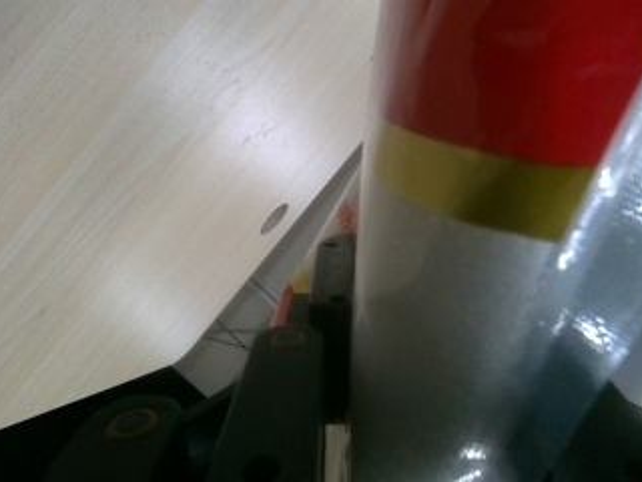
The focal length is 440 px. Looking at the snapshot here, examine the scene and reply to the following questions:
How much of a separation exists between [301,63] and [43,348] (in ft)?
0.91

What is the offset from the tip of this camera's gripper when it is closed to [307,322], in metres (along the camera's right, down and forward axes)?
(-0.018, 0.009, -0.026)

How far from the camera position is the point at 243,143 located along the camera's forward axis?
347mm

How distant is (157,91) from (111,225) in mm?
94

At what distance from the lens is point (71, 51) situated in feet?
0.59

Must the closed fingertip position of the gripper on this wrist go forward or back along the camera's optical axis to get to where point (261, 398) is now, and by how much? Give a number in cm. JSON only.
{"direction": "back", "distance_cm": 5.0}

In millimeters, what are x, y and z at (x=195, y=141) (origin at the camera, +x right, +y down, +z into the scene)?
(-81, -65, 291)

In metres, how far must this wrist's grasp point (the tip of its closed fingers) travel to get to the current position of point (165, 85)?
0.18

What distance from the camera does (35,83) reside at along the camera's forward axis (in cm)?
17.8

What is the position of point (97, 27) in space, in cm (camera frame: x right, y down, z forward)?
(-9.1, -8.7, 18.2)

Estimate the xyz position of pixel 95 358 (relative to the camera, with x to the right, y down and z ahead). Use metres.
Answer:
(-0.195, 0.102, 0.391)

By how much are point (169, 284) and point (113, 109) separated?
0.719 feet

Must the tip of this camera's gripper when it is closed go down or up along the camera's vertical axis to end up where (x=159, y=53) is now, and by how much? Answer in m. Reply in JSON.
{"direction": "up", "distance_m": 0.099}

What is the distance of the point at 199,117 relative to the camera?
0.917 feet

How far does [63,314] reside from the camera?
30.2 centimetres

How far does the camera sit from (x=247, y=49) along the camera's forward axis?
10.79 inches

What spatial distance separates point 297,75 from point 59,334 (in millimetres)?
258

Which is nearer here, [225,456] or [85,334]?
[225,456]

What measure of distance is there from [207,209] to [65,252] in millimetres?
126

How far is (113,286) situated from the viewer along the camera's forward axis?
330 millimetres

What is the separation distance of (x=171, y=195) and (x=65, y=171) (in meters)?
0.09

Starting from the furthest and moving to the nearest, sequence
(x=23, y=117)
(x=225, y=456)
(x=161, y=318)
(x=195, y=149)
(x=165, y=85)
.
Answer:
(x=161, y=318), (x=195, y=149), (x=165, y=85), (x=23, y=117), (x=225, y=456)

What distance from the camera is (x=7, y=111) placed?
177 mm

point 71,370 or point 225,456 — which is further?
point 71,370

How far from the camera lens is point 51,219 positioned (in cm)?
23.4

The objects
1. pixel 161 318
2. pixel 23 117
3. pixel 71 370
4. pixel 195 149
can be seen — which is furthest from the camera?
pixel 161 318

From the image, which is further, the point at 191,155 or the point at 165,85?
the point at 191,155
